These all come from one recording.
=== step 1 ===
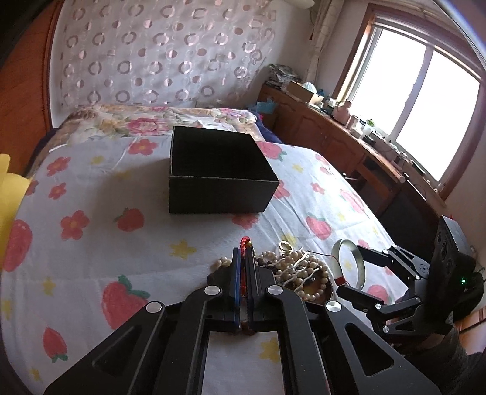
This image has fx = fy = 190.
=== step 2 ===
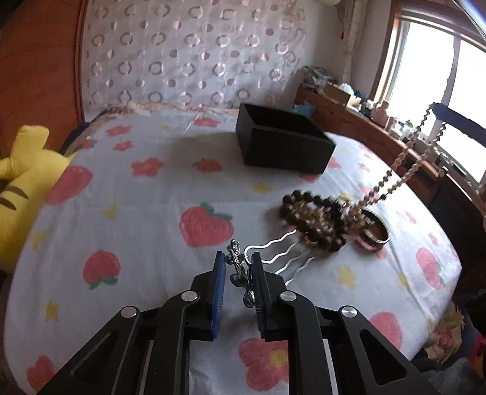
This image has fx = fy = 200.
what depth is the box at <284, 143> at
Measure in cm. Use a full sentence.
In camera coordinates, the box at <284, 143> has a depth of 25 centimeters.
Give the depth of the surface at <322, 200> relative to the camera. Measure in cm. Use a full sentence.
The estimated depth of the surface at <322, 200> from the camera is 22 centimeters.
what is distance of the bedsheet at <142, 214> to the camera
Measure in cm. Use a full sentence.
The camera is separated from the bedsheet at <142, 214> by 17 centimeters.
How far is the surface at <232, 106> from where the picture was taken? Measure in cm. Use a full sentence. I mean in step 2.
The surface at <232, 106> appears at a camera distance of 207 centimeters.
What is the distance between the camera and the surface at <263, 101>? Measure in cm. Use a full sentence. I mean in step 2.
The camera sees the surface at <263, 101> at a depth of 208 centimeters.
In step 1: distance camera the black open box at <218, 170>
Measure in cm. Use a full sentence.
The distance from the camera to the black open box at <218, 170> is 29 centimeters.
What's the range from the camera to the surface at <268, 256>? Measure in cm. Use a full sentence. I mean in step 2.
The surface at <268, 256> lies at roughly 16 centimeters from the camera.
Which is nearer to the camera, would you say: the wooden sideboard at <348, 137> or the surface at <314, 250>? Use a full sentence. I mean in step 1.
The nearer to the camera, of the wooden sideboard at <348, 137> and the surface at <314, 250>, is the surface at <314, 250>.
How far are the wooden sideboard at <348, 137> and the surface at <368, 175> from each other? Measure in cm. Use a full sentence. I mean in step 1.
The wooden sideboard at <348, 137> and the surface at <368, 175> sit about 33 centimeters from each other.
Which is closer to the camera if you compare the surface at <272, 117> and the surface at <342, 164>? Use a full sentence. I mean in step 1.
Comparing the surface at <272, 117> and the surface at <342, 164>, the smaller distance from the camera belongs to the surface at <342, 164>.
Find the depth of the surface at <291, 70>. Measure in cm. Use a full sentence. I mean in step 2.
The distance from the camera to the surface at <291, 70> comes out to 190 centimeters.
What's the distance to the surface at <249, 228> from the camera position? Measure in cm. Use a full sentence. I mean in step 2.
From where the picture was taken, the surface at <249, 228> is about 18 centimeters away.
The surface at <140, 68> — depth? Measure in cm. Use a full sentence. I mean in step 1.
Measured from the camera, the surface at <140, 68> is 125 centimeters away.
